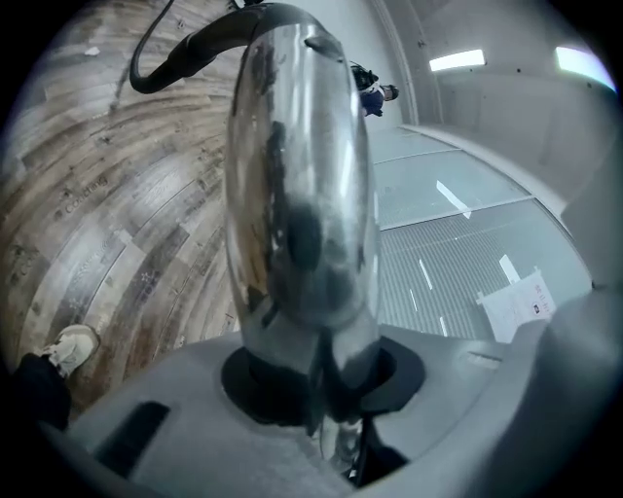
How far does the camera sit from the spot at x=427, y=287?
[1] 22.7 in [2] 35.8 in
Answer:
1
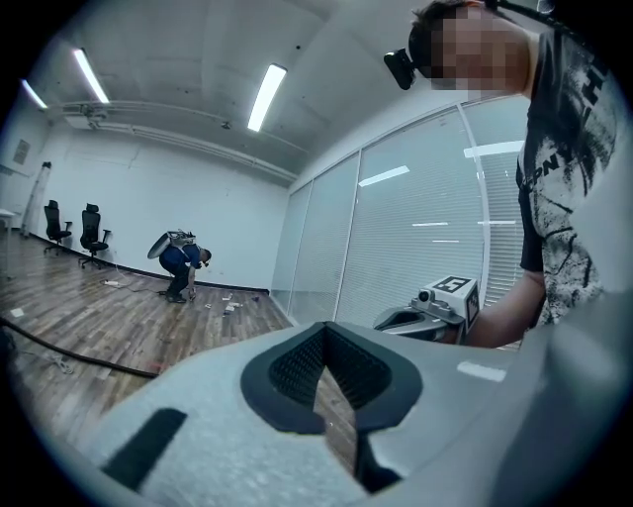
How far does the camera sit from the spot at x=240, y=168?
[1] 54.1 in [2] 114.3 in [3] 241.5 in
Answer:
2
